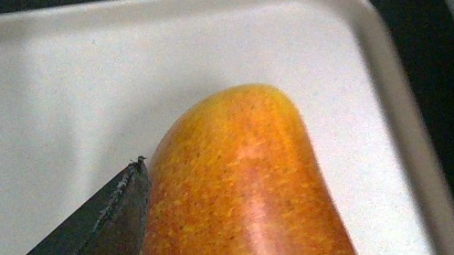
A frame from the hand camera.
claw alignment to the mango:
Left by 0.7 in, down by 0.6 in.
